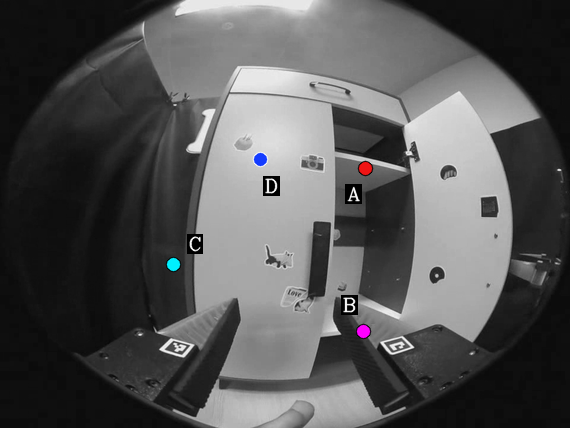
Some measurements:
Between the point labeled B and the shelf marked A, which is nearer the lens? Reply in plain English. The point labeled B is nearer.
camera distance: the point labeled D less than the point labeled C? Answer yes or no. Yes
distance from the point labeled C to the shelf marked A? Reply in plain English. roughly 783 mm
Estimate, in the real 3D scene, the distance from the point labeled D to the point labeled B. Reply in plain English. ~317 mm
